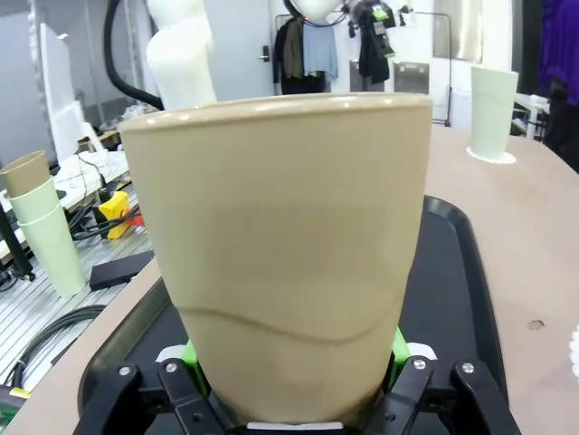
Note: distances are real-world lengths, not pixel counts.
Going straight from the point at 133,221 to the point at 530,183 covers 74.3cm.
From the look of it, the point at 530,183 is 40.8cm from the camera.
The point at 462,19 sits 276.5cm from the camera.
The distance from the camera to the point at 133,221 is 64.3cm.
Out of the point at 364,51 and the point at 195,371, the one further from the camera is the point at 364,51.
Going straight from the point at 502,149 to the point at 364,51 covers 311.1cm.
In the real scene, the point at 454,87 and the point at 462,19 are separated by 81.4cm, point to point.
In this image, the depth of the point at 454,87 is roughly 316.2cm.
